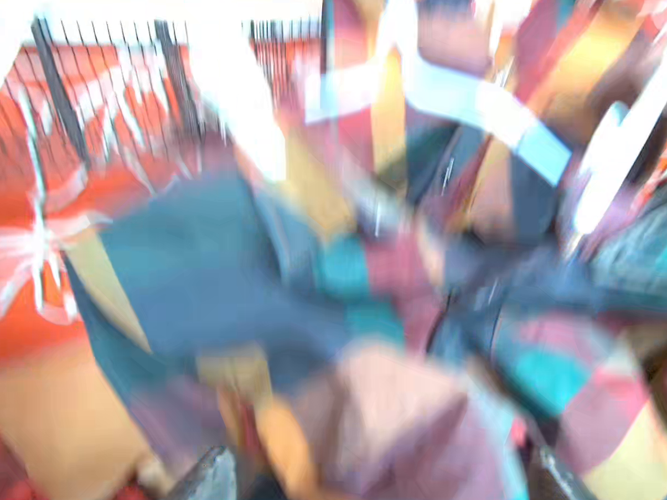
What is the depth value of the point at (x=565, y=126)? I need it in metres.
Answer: 0.27 m.
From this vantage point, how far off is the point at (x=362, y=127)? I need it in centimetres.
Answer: 38 cm.
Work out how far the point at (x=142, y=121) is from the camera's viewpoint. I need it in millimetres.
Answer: 527 mm.
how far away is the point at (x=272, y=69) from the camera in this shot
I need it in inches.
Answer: 21 in.
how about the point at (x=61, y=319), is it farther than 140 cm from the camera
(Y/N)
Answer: N.
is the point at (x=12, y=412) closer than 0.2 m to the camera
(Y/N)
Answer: N.
